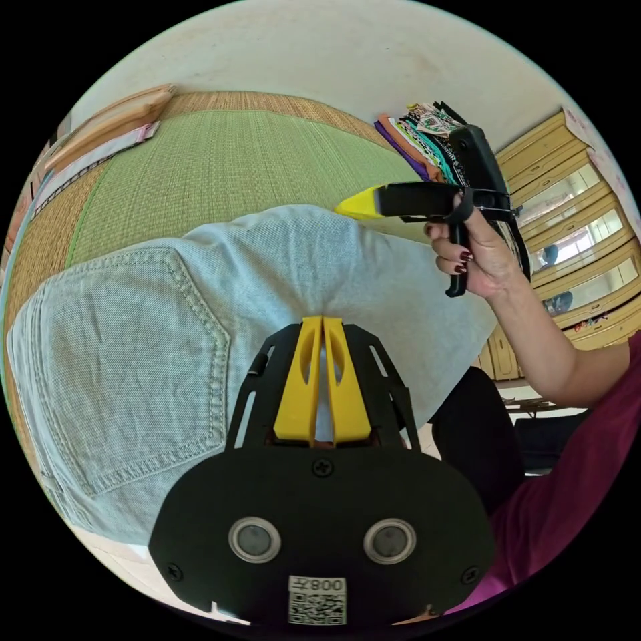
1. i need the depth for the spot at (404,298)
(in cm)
35.4 centimeters.
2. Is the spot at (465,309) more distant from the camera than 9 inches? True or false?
True.
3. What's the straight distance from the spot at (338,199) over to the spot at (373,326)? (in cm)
31.9 centimeters.
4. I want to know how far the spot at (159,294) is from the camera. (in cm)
17.1 centimeters.
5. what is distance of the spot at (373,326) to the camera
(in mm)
302 millimeters.
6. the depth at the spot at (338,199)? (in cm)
38.9 centimeters.
